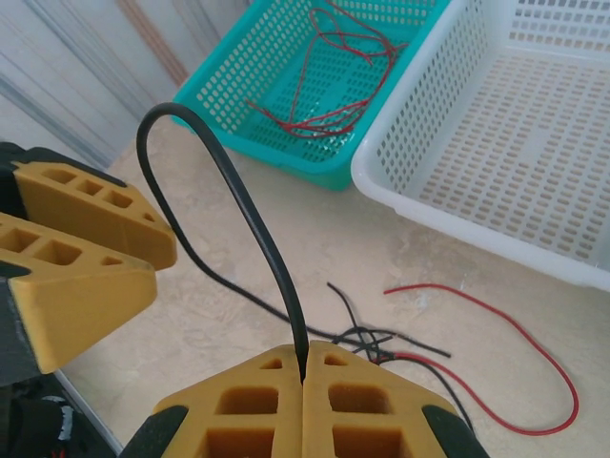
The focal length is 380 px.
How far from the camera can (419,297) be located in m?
0.386

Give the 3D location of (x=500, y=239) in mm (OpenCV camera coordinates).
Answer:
(150, 9, 283)

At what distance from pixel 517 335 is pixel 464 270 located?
7.5 centimetres

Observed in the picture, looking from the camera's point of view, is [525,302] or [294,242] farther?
[294,242]

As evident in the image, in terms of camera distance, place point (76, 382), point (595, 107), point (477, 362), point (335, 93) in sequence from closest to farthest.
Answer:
point (477, 362) → point (595, 107) → point (76, 382) → point (335, 93)

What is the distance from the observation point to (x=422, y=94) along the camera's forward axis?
404 mm

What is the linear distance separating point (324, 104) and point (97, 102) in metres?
0.395

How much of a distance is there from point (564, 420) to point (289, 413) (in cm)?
35.4

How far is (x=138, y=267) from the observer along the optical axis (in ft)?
0.405

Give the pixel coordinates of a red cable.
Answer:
[518, 329]

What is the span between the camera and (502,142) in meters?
0.427

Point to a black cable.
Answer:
(250, 215)

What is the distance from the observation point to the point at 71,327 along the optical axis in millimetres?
111

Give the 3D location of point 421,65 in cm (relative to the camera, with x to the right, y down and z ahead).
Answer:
(12.3, -16.7, 38.7)

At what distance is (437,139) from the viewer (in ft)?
1.460

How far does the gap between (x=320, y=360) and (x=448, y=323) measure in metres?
0.323

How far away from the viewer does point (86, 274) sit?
11.0cm

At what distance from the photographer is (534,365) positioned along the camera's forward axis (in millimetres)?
331

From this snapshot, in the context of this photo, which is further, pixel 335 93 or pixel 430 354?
pixel 335 93
